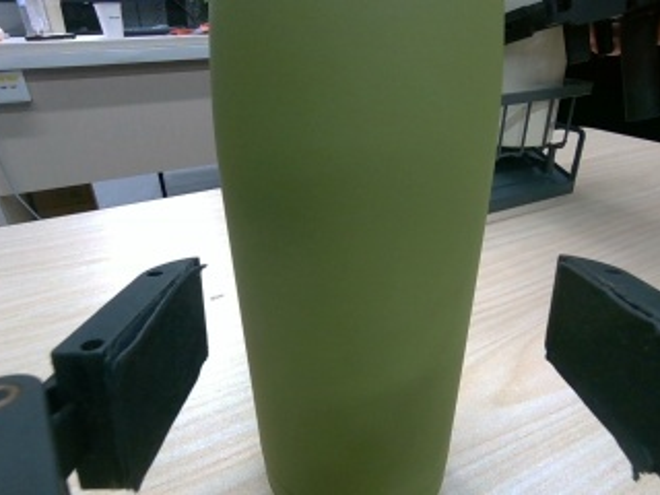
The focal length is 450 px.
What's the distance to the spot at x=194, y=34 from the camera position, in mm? about 1500 millimeters
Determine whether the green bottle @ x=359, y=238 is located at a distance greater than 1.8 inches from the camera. yep
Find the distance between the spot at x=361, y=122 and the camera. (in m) about 0.084 meters
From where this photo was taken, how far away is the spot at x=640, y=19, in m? about 0.314 meters
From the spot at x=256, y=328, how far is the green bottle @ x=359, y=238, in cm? about 4.2 centimeters
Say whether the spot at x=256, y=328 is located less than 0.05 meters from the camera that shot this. nope
